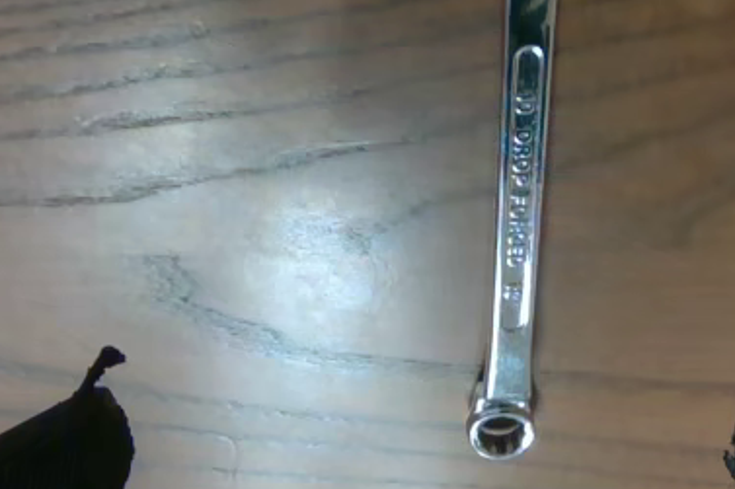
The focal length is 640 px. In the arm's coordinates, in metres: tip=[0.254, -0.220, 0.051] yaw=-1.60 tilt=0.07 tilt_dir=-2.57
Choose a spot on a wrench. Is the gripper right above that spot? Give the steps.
Wrench: at (515, 291)
Where the gripper would land: (415, 226)
Offset right in the picture ≈ 0.025 m
Offset up in the picture ≈ -0.017 m
Picture right, in the arm's axes = (cos(yaw), sin(yaw)) = (cos(-1.60), sin(-1.60)) = (-0.029, -1.000)
Picture up, in the arm's axes = (-sin(yaw), cos(yaw)) = (1.000, -0.029)
Move = offset right × picture right + offset up × picture up = 0.025 × (-0.029, -1.000) + (-0.017) × (1.000, -0.029) = (-0.018, -0.025) m
New position = tip + move = (0.254, -0.220) + (-0.018, -0.025) = (0.236, -0.245) m
Distance to move = √((-0.018)² + (-0.025)²) = 0.031 m
Lined up (within 0.02 m)? 0.031 ≥ 0.02, so no
